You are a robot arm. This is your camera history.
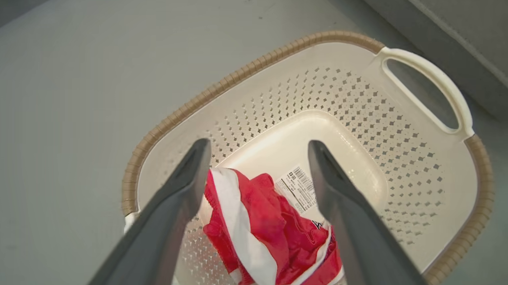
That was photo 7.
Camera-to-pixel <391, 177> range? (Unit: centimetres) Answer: 32.2
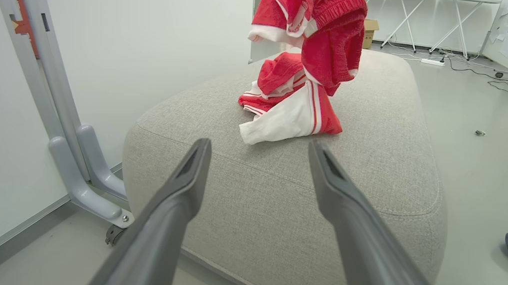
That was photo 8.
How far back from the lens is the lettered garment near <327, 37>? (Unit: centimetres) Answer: 29.9
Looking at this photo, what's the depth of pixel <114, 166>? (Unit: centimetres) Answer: 75.2
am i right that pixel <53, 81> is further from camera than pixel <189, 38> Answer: no
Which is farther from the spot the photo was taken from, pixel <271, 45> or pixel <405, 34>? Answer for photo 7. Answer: pixel <271, 45>
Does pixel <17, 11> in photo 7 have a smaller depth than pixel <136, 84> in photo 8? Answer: yes
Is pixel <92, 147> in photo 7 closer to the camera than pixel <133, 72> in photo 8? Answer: yes
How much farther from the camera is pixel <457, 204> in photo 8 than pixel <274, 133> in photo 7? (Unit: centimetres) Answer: 38.9
